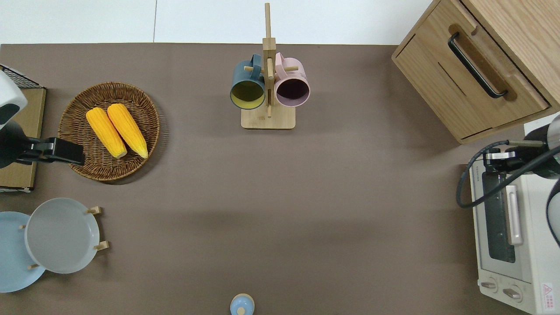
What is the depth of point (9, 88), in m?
0.352
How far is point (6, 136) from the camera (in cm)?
38.7
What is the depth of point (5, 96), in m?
0.348
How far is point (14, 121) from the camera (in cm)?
41.4
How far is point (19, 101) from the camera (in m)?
0.355
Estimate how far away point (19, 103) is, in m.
0.357
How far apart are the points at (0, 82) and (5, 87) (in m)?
0.008
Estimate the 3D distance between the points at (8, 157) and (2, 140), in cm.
2.8
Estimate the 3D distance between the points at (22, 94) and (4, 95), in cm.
1.7
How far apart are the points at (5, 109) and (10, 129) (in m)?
0.060
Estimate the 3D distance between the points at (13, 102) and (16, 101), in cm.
0.3
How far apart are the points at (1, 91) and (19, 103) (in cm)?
2.0
